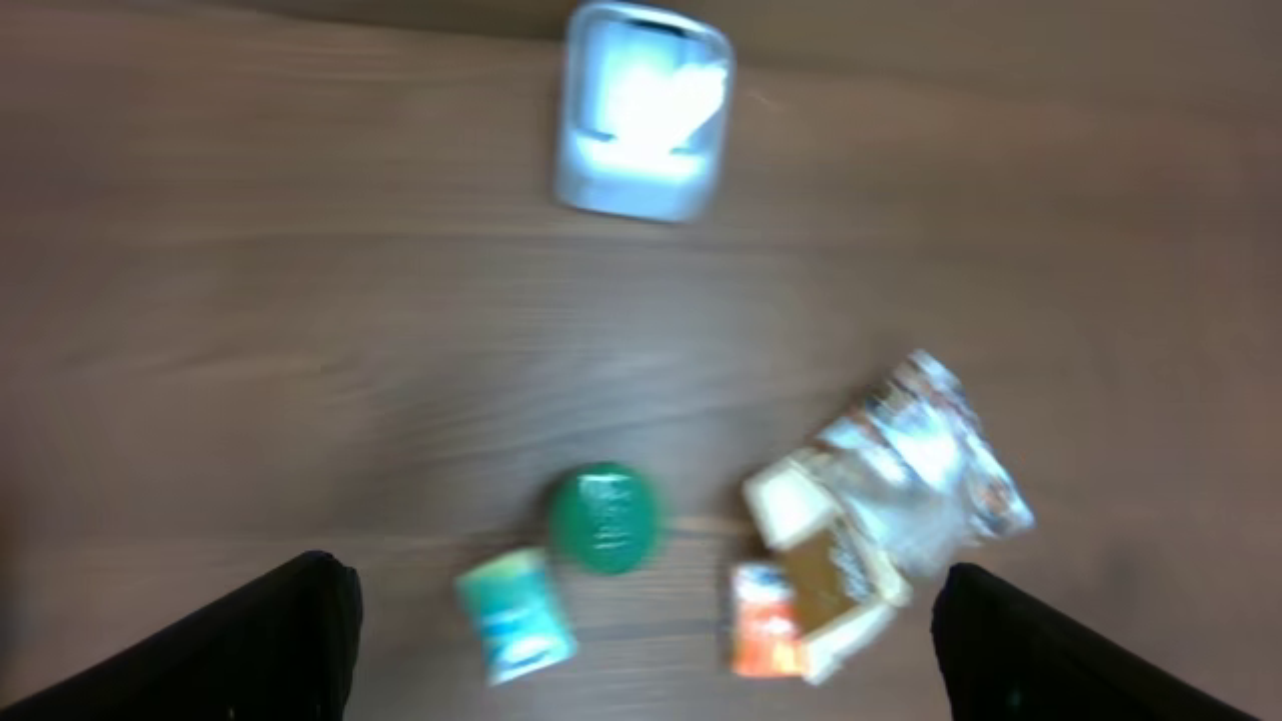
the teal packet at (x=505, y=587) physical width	5 cm
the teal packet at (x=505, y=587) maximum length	7 cm
